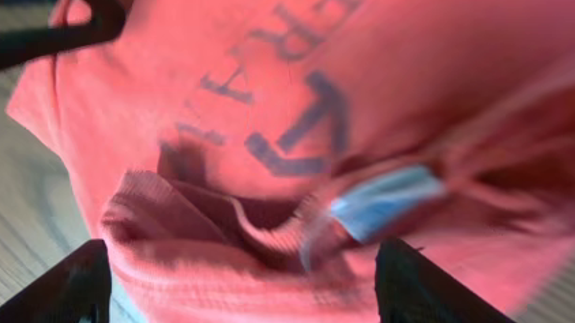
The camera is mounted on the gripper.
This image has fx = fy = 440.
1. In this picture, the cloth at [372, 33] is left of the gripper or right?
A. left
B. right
B. right
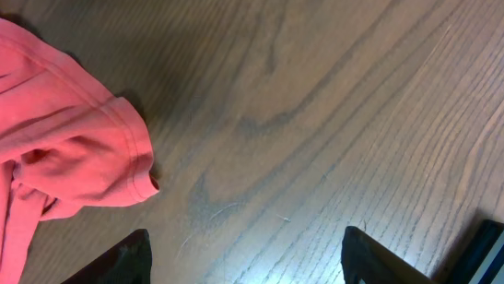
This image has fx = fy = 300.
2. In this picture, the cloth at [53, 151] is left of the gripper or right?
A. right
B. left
B. left
